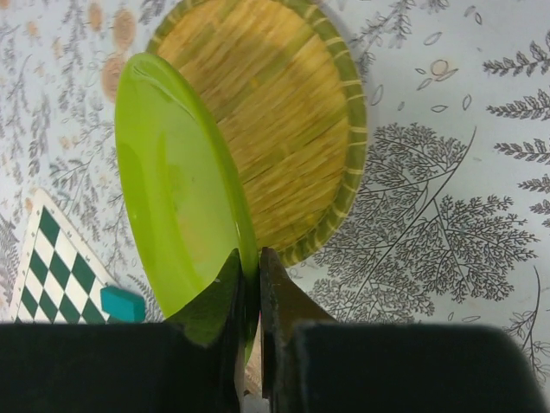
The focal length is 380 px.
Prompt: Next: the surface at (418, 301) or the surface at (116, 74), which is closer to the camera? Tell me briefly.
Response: The surface at (418, 301).

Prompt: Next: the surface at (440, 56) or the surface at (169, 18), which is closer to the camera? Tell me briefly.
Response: The surface at (440, 56).

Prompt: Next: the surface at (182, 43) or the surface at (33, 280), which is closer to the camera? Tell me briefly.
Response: The surface at (182, 43).

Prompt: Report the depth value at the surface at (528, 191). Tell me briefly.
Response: It's 17.7 cm away.

